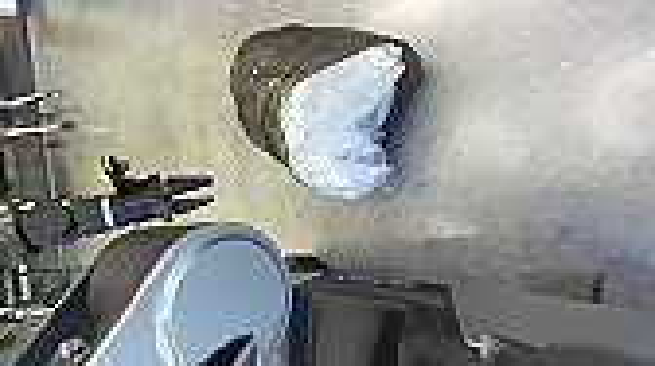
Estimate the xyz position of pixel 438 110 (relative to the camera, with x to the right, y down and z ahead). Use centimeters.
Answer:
(19.3, -12.4, 60.7)

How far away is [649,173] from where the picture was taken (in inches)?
17.12

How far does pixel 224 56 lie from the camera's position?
3.398 feet

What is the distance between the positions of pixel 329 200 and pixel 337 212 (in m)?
0.034

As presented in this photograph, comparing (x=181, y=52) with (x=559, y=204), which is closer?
(x=559, y=204)

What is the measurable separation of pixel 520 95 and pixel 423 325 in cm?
36.9

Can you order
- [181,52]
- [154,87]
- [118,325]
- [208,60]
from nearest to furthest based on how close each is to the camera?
[118,325] → [208,60] → [181,52] → [154,87]

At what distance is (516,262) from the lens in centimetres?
54.2

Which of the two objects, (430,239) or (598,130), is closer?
(598,130)

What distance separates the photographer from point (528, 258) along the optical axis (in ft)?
1.742

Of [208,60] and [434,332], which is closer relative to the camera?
[434,332]

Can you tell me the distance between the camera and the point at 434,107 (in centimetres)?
61.0

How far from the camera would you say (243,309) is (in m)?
0.290

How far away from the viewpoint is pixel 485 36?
54.9 centimetres

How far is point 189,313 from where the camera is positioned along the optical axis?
0.828 feet

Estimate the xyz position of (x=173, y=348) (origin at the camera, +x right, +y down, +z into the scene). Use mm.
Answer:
(-106, 116, 245)

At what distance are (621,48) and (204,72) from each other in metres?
1.036

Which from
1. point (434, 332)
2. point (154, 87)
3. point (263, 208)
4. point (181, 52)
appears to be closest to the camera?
point (434, 332)

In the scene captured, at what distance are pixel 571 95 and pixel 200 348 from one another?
1.777 ft

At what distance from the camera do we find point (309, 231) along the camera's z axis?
846mm

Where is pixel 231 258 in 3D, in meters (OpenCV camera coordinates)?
(-0.077, 0.062, 0.286)

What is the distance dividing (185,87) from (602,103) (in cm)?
115.9

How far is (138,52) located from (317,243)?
1.220m
